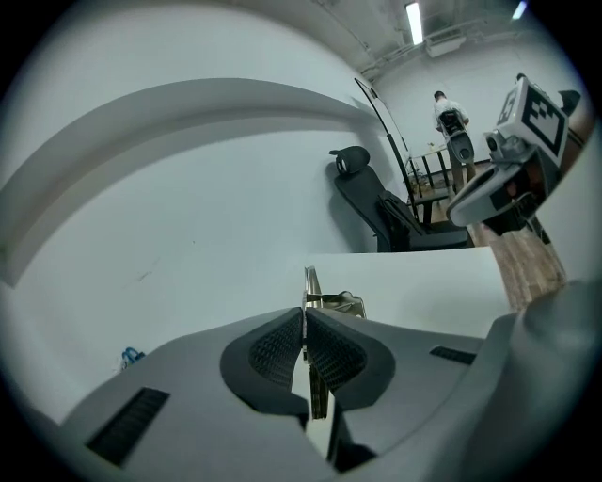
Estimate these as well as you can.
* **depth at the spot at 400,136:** 175.8 centimetres
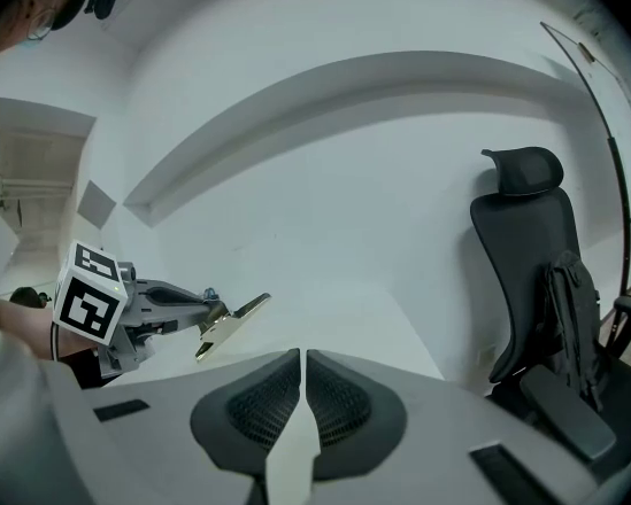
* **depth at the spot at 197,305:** 20.5 centimetres
